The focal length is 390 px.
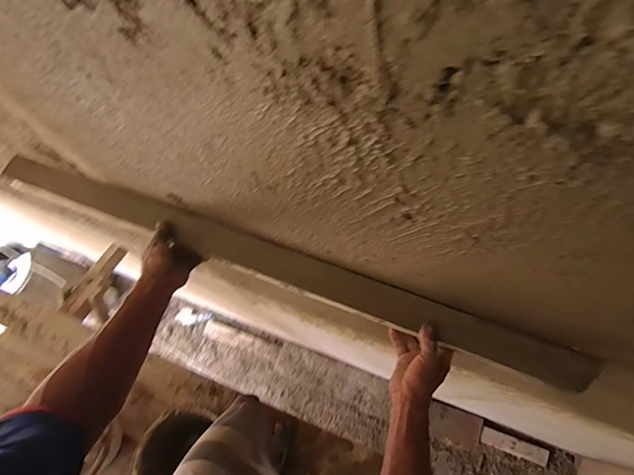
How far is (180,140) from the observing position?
1.439 ft

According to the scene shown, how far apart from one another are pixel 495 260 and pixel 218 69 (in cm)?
31.2

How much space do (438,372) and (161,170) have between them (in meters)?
0.49

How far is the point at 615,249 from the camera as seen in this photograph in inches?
11.05

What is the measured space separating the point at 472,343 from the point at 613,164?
0.42 metres

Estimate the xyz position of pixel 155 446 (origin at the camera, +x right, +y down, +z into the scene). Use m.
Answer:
(-0.414, 0.545, 1.056)

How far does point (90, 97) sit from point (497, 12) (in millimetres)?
417

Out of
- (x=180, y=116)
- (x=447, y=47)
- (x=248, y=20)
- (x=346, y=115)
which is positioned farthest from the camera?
(x=180, y=116)

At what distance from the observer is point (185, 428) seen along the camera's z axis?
106.9 cm

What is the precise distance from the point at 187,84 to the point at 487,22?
240 millimetres

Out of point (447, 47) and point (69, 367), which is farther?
point (69, 367)

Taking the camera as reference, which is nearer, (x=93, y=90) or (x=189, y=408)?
(x=93, y=90)

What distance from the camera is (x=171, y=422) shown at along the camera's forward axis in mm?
1069

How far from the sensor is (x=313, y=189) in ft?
1.36

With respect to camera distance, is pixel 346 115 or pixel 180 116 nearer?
pixel 346 115

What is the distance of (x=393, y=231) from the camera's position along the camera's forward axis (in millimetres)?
430

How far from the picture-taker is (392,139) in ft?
0.92

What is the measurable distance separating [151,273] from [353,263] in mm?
310

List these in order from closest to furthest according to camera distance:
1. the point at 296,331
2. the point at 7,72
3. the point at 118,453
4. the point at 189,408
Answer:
the point at 7,72, the point at 189,408, the point at 118,453, the point at 296,331

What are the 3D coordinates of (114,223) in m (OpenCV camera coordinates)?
(-0.743, -0.054, 1.521)

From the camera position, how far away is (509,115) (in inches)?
8.29

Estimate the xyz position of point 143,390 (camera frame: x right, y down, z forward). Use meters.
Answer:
(-0.550, 0.493, 1.305)

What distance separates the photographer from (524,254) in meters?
0.35
